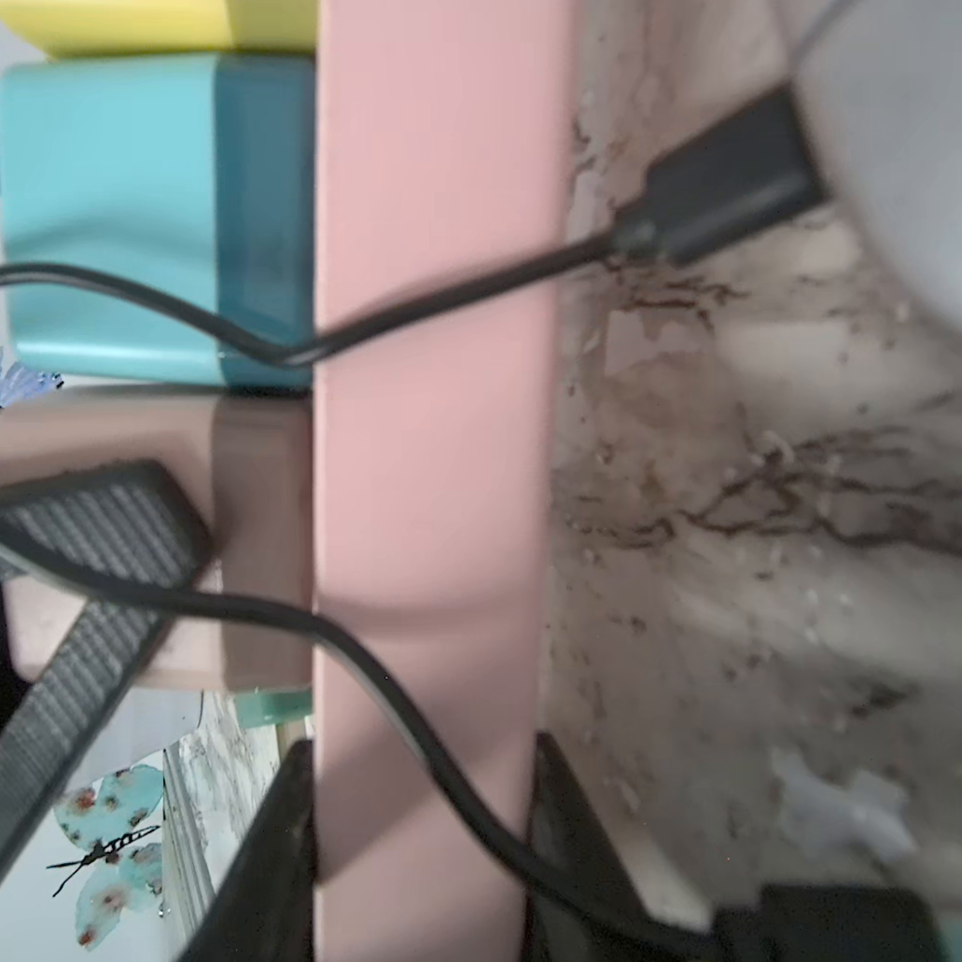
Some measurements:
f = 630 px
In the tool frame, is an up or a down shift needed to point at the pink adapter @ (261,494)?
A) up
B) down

A

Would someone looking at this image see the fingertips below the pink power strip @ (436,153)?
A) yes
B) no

A

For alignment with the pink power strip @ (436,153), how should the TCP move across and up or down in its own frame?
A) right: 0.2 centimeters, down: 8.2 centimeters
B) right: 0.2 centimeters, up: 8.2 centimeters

B

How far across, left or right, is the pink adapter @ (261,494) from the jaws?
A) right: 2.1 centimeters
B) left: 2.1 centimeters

B

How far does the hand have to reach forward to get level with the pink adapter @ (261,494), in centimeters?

1.0 centimeters

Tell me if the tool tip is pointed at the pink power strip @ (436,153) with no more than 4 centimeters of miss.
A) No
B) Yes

A

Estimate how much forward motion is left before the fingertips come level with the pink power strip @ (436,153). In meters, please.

0.005 meters

